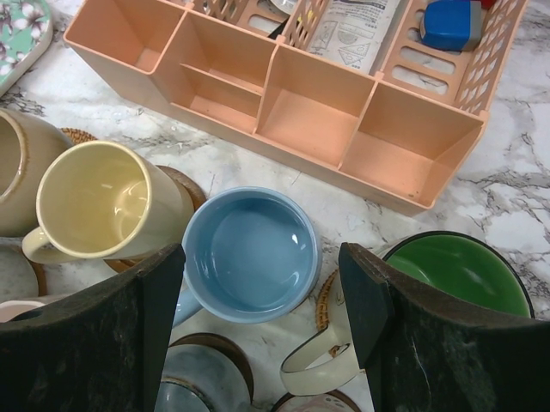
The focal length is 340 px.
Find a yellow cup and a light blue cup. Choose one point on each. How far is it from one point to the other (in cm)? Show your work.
Yellow cup: at (107, 205), depth ≈ 29.8 cm
Light blue cup: at (253, 248), depth ≈ 30.4 cm
Difference in the image plane ≈ 13.4 cm
Depth difference = 30.4 - 29.8 = 0.6 cm
Total distance = √(difference in the image plane² + depth difference²) = √(13.4² + 0.6²) = 13.4 cm
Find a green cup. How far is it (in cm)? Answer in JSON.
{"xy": [453, 262], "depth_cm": 23.6}
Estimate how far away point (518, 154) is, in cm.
32.3
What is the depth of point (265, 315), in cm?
21.7
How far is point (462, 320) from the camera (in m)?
0.06
